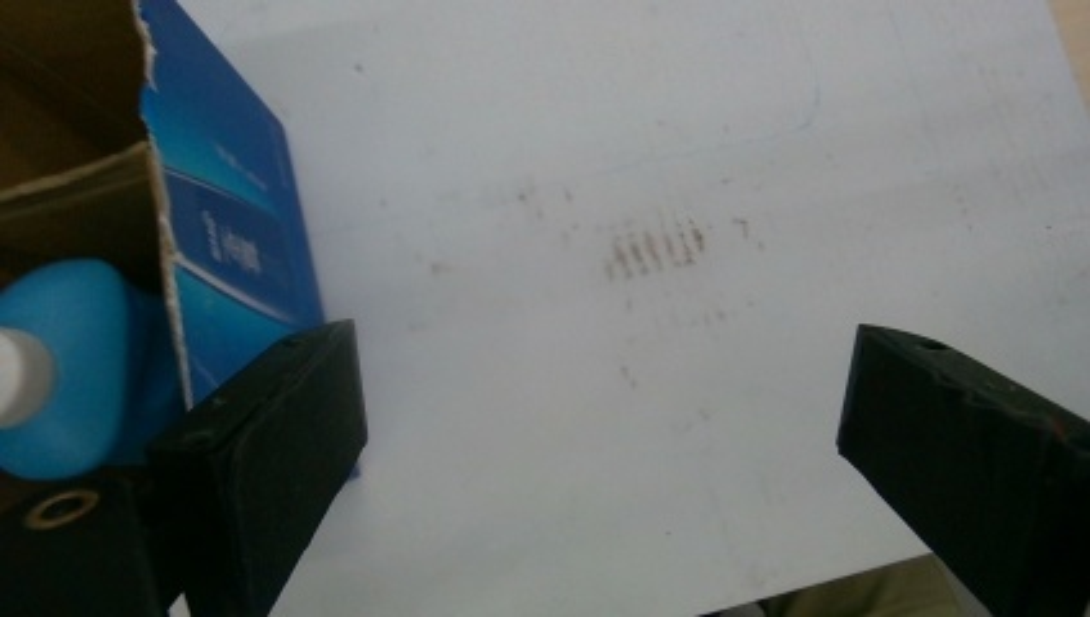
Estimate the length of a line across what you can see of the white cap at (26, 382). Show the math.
Actual span ~ 2.7 cm
Endpoints: (26, 332), (26, 417)
Apparent span = 417 - 332 = 85 px
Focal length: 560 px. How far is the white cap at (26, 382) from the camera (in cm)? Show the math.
Distance = focal length * actual span / apparent span = 560 * 2.7 / 85 = 17.8 cm
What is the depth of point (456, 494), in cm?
35.9
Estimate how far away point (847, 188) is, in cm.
39.5
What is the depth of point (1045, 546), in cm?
6.1
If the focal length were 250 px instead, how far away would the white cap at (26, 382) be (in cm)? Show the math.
Distance = focal length * actual span / apparent span = 250 * 2.7 / 85 = 7.9 cm
